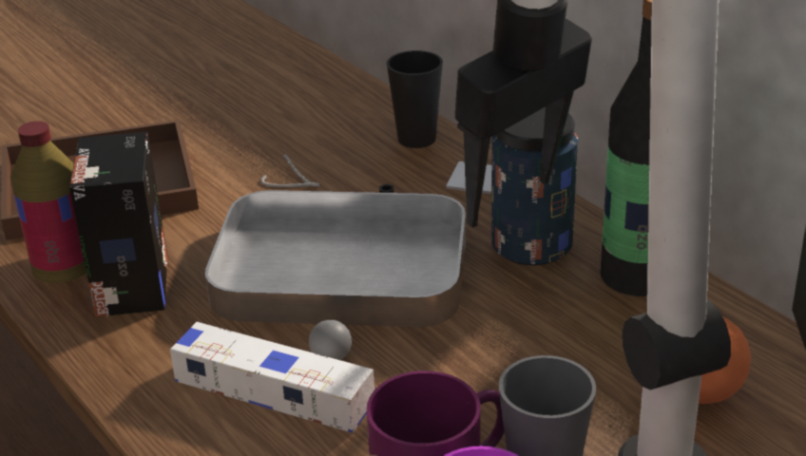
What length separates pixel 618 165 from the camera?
1211 millimetres

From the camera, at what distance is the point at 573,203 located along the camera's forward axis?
1310 millimetres

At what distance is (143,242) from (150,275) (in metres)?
0.038

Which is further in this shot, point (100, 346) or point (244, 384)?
point (100, 346)

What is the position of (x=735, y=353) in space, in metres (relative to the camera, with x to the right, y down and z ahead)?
(0.283, 0.107, 1.096)

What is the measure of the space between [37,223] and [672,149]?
0.689 m

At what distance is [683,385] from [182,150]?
2.428ft

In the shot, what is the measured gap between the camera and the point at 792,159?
133.9 centimetres

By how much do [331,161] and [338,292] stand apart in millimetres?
271

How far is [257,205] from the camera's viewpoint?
140.3 centimetres

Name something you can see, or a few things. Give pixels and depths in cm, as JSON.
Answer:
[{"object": "bottle", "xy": [47, 206], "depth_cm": 127.8}, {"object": "mug", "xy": [428, 415], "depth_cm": 105.9}]

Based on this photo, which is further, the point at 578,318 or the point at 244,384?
the point at 578,318

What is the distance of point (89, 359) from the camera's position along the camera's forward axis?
3.997 feet

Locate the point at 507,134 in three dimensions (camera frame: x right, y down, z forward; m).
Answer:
(0.101, -0.091, 1.255)

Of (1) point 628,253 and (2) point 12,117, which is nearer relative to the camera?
(1) point 628,253

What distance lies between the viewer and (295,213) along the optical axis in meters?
1.409

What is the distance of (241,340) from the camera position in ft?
3.845

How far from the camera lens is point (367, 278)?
4.297 feet
